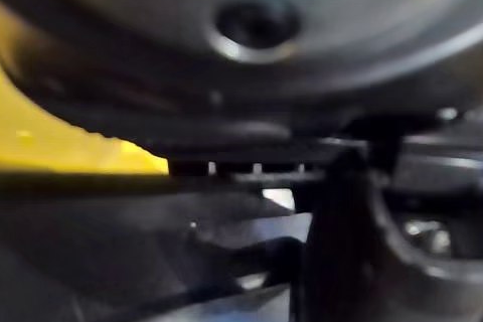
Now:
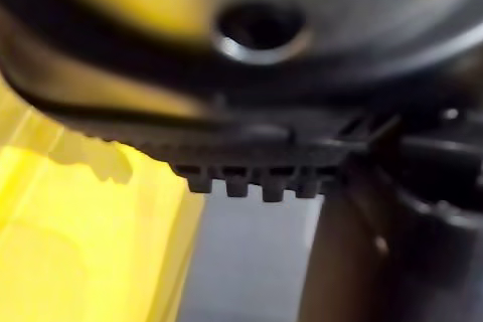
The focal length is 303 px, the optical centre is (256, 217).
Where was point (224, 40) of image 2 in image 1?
moved
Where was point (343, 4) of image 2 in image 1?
moved
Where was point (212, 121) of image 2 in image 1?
on the gripper
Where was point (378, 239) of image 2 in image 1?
on the gripper
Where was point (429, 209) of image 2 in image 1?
on the gripper
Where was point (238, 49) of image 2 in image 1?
moved
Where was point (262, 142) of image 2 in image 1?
on the gripper
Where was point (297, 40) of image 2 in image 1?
moved
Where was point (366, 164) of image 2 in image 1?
on the gripper
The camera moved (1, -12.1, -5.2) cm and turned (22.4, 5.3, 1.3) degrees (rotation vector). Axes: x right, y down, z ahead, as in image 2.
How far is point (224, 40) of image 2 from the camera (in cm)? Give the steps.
Same point in image 1: it moved, so can't triangulate
Depth by eye ≈ 4.4 cm
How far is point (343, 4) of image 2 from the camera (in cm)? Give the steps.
Same point in image 1: it moved, so can't triangulate
Depth by eye ≈ 4.2 cm
